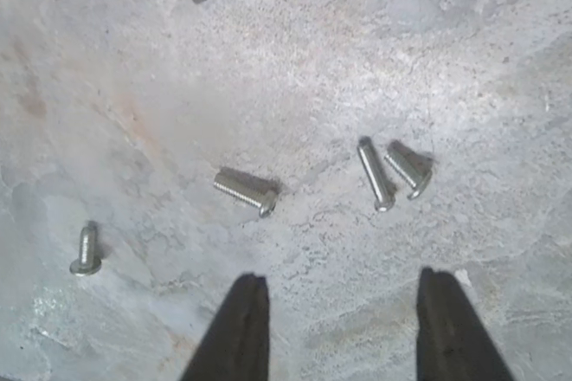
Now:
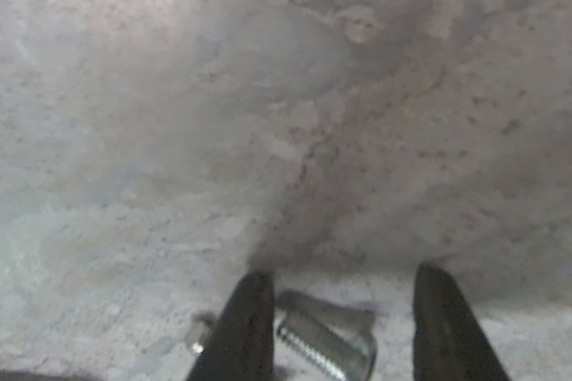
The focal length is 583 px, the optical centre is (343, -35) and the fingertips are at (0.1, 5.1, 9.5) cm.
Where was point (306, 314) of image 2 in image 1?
[398, 155]
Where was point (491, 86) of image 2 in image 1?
[498, 38]
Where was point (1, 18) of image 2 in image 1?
out of view
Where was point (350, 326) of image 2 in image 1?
[420, 167]
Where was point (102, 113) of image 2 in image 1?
[329, 28]
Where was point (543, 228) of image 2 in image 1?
[518, 119]
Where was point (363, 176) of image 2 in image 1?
[437, 76]
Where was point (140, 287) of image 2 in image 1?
[320, 125]
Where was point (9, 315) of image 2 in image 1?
[252, 134]
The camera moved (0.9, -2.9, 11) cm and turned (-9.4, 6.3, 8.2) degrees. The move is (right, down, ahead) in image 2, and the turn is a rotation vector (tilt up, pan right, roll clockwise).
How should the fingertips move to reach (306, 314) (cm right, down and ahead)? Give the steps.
Same point in image 1: (398, 155)
Lens distortion: small
Without the rotation = (398, 155) rotated by (9.4, -6.3, -8.2) degrees = (352, 48)
Disparity in y = 48 - 314 = -266 px
Pixels from centre = 48 - (-35) = 83 px
Depth = (focal length * move down - pixels from centre * move ahead) / disparity = (583 * (-2.9) - 83 * 11) / (-266) = (-1690.7 - 913) / (-266) = -2603.7 / (-266) = 9.8 cm
Right of the camera: about -0.6 cm
Down from the camera: about 5.4 cm
Offset = (right, down, depth) - fingertips = (-0.6, 5.4, 9.8) - (0.1, 5.1, 9.5) = (-0.7, 0.3, 0.3) cm
Is that point where the fingertips would close? yes
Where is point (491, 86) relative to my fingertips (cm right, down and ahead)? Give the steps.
Same point in image 1: (498, 38)
Lens distortion: small
Without the rotation = (498, 38) rotated by (9.4, -6.3, -8.2) degrees = (432, -76)
Disparity in y = -76 - 86 = -162 px
Pixels from centre = -76 - (-35) = -41 px
Depth = (focal length * move down - pixels from centre * move ahead) / disparity = (583 * (-2.9) - (-41) * 11) / (-162) = (-1690.7 - (-451)) / (-162) = -1239.7 / (-162) = 7.7 cm
Right of the camera = (x - centre x) * depth / focal length = (491 - 343) * 7.7 / 583 = 2.0 cm
Down from the camera = (y - centre y) * depth / focal length = (86 - (-35)) * 7.7 / 583 = 1.6 cm
Offset = (right, down, depth) - fingertips = (2.0, 1.6, 7.7) - (0.1, 5.1, 9.5) = (1.9, -3.5, -1.8) cm
Is that point where the fingertips would close? no
